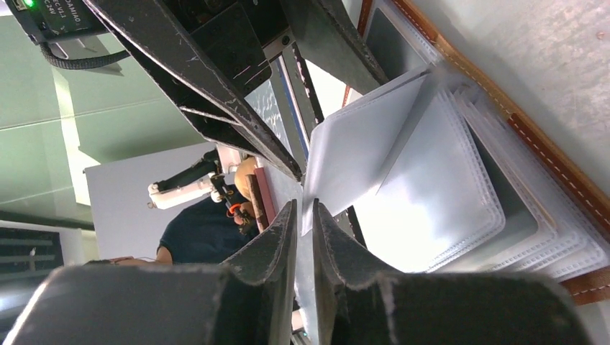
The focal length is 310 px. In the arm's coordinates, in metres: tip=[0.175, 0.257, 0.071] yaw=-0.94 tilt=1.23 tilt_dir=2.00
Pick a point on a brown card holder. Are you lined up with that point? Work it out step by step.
Brown card holder: at (588, 285)
Going straight down, the gripper lands at: (396, 183)
Gap right in the picture ≈ 0.082 m
Gap up in the picture ≈ 0.026 m (measured in the arm's xy plane; from this camera angle, the point appears below the landing spot)
Picture right, in the arm's axes = (cos(yaw), sin(yaw)) = (cos(-0.94), sin(-0.94)) = (0.590, -0.808)
Picture up, in the arm's axes = (-sin(yaw), cos(yaw)) = (0.808, 0.590)
Move = gap right × picture right + gap up × picture up = 0.082 × (0.590, -0.808) + 0.026 × (0.808, 0.590) = (0.069, -0.051) m
Target = tip + move = (0.175, 0.257) + (0.069, -0.051) = (0.244, 0.206) m
Length of the move = √(0.069² + (-0.051)²) = 0.086 m
Lined up (within 0.02 m)? 0.086 ≥ 0.02, so no
